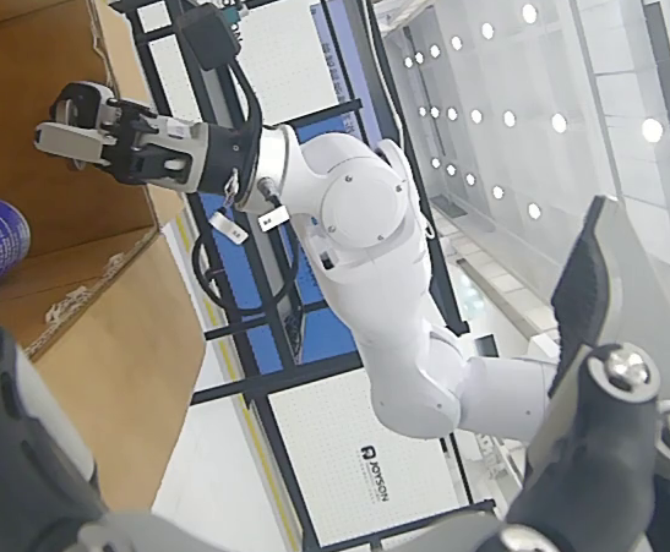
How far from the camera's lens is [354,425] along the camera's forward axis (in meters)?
3.796

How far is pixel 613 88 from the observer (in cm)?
464.6

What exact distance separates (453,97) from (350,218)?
6.564m

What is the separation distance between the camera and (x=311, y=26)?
3.094 m

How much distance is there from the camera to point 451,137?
22.032 feet

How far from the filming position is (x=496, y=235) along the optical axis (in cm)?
672.3

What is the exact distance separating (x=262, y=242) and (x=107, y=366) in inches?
35.88

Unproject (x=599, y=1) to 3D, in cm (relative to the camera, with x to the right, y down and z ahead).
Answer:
(207.0, -211.0, 433.2)

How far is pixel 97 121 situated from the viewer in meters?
0.426

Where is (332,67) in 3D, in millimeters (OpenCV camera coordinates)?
(-10, -1172, 3205)

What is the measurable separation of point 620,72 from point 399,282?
15.812 feet

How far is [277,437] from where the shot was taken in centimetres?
380.0

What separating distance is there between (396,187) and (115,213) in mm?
266

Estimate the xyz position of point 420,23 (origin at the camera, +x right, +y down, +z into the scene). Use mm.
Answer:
(990, -2851, 6376)

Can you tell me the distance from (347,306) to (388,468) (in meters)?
3.606

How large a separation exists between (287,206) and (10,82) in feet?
0.957

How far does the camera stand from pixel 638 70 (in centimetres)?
422.4

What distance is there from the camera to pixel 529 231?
256.54 inches
